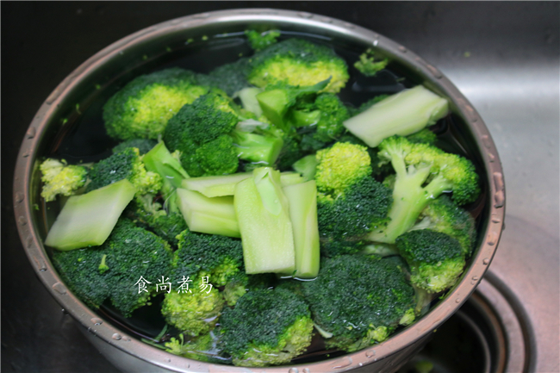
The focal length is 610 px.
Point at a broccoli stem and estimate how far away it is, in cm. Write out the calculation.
Pixel: (264, 223)
Edge pixels: (257, 168), (272, 272)
Apparent span = sqrt((272 - 257)^2 + (272 - 168)^2) = 105 px
Actual span ≈ 5.1 cm
Depth = focal length * actual span / apparent span = 610 * 5.1 / 105 = 29.6 cm
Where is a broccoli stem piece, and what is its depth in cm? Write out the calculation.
Pixel: (230, 183)
Edge pixels: (183, 187), (301, 177)
Apparent span = sqrt((301 - 183)^2 + (187 - 177)^2) = 118 px
Actual span ≈ 6.1 cm
Depth = focal length * actual span / apparent span = 610 * 6.1 / 118 = 31.5 cm
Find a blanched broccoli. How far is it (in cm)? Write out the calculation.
Pixel: (120, 265)
Edge pixels: (65, 281), (171, 254)
Apparent span = sqrt((171 - 65)^2 + (281 - 254)^2) = 109 px
Actual span ≈ 5.3 cm
Depth = focal length * actual span / apparent span = 610 * 5.3 / 109 = 29.7 cm
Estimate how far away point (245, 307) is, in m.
0.29
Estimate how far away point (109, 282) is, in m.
0.29
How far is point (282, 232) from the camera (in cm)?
29.6
